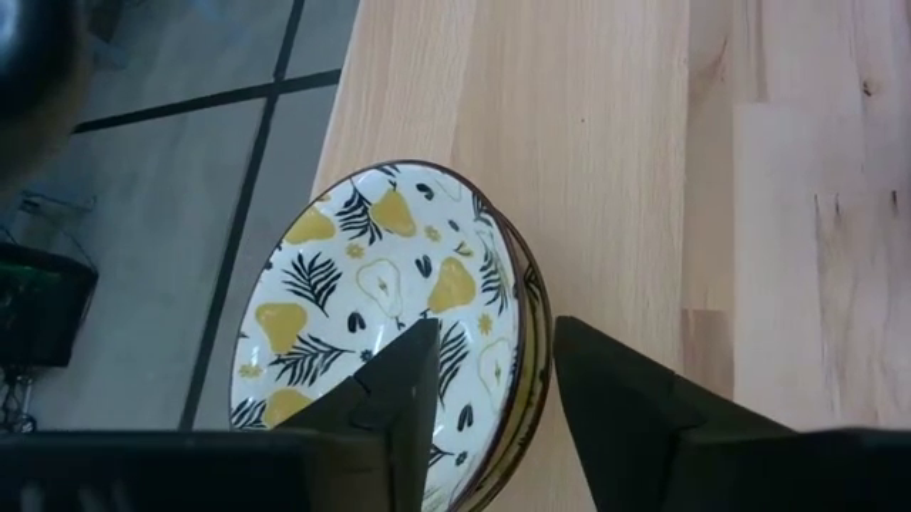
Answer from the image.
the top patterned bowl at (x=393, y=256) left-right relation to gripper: Left
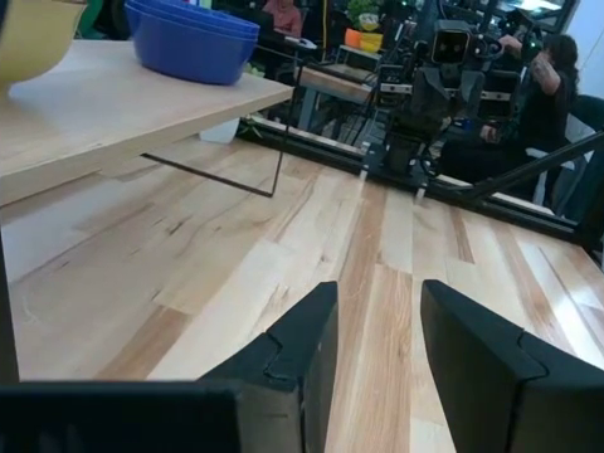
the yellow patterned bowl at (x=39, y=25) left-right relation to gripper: Left
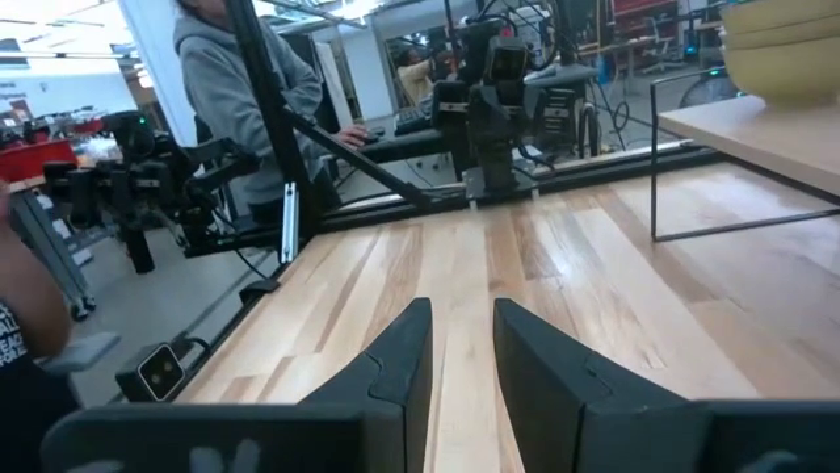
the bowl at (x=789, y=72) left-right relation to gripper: Right
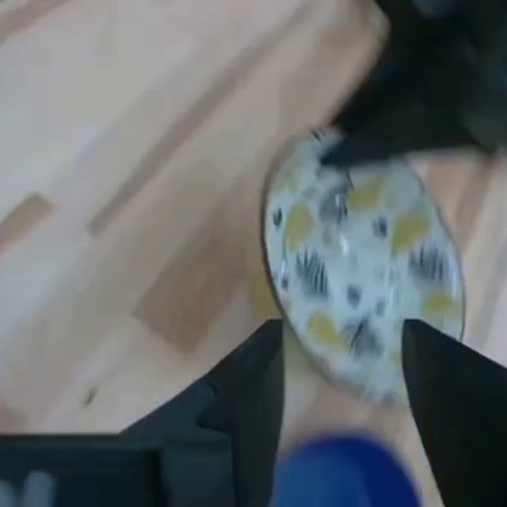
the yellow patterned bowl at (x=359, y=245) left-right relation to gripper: Right
